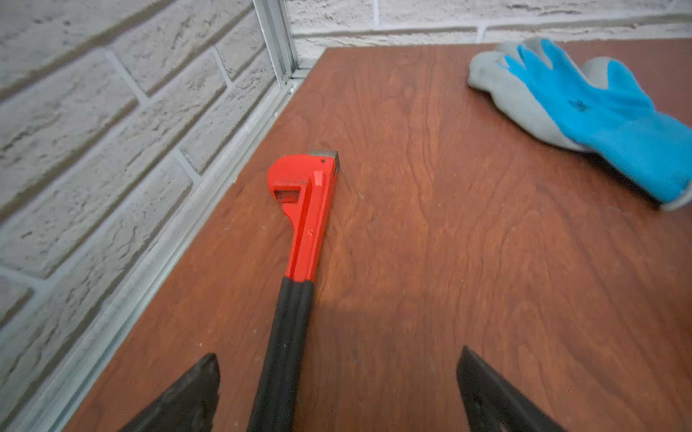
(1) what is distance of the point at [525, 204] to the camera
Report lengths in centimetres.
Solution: 18.5 centimeters
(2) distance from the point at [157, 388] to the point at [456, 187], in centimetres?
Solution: 24.9 centimeters
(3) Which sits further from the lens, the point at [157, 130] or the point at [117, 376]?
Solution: the point at [157, 130]
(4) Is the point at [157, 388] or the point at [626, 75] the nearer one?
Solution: the point at [157, 388]
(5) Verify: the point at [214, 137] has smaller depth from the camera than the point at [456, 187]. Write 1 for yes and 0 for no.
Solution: 0
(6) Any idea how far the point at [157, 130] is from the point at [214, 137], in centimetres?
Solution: 7.1 centimeters
